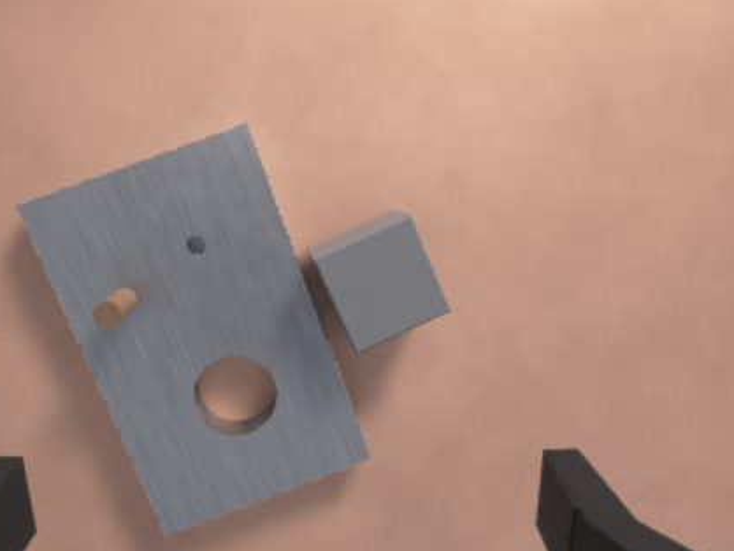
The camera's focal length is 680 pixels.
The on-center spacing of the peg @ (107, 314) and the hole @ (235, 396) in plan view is 2.1 in.
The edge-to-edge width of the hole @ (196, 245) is 0.3 in.
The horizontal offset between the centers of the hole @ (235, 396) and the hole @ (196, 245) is 2.3 in.
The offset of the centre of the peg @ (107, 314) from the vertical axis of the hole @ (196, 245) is 1.3 in.
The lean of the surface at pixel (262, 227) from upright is 90 deg.
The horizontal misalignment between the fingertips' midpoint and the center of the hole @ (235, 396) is 1.3 in.
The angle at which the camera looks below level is 79 deg.
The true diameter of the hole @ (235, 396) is 1.2 in.
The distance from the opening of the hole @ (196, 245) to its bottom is 0.4 in.
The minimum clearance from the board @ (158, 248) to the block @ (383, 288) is 0.2 in.
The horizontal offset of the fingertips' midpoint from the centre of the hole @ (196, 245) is 1.5 in.
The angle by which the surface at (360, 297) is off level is 0 deg.
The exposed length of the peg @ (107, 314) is 1.0 in.
